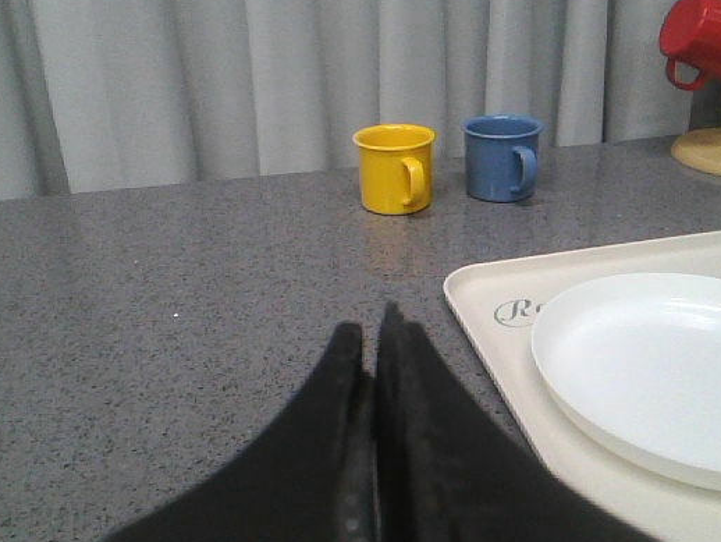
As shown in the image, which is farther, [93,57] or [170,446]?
[93,57]

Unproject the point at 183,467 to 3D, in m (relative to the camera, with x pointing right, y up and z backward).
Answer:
(-0.089, -0.098, -0.360)

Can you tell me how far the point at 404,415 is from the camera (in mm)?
93

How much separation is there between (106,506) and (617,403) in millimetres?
265

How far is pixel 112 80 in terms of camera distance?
2.264 feet

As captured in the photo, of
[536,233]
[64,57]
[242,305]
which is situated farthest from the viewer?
[64,57]

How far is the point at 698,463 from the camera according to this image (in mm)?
311

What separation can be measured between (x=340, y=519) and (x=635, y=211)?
61.2 cm

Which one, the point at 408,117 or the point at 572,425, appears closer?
the point at 572,425

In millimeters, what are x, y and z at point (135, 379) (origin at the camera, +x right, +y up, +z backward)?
(-137, -65, -430)

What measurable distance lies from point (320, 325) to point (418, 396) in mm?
382

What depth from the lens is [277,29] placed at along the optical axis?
69.3cm

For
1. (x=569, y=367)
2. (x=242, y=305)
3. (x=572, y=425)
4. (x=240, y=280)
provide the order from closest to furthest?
(x=572, y=425) → (x=569, y=367) → (x=242, y=305) → (x=240, y=280)

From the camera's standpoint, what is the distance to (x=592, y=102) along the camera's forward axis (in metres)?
0.776

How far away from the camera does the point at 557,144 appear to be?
80.5cm

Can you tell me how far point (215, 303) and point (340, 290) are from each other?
9.2cm

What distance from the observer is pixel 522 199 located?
2.149 feet

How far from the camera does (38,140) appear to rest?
2.382ft

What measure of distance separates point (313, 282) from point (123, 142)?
0.322m

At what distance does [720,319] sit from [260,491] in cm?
43.6

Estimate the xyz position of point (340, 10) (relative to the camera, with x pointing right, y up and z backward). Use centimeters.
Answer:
(-2.2, 27.7, -71.0)

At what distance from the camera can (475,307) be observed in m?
0.482

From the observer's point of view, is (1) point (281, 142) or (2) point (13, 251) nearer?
(2) point (13, 251)
